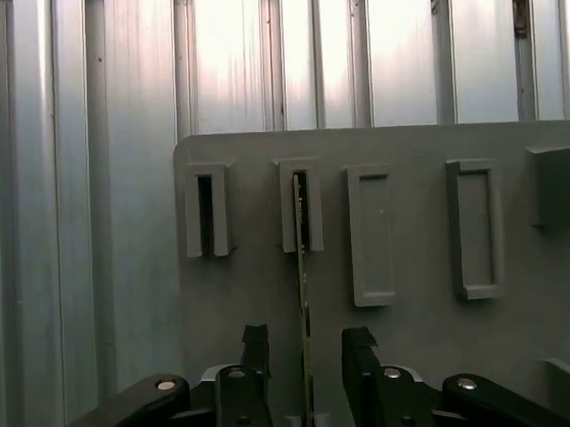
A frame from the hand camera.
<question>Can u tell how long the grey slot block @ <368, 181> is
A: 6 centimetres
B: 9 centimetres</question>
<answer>A</answer>
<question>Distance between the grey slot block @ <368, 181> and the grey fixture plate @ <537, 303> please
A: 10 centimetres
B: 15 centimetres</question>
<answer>A</answer>
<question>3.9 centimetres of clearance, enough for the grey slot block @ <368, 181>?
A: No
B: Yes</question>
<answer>B</answer>
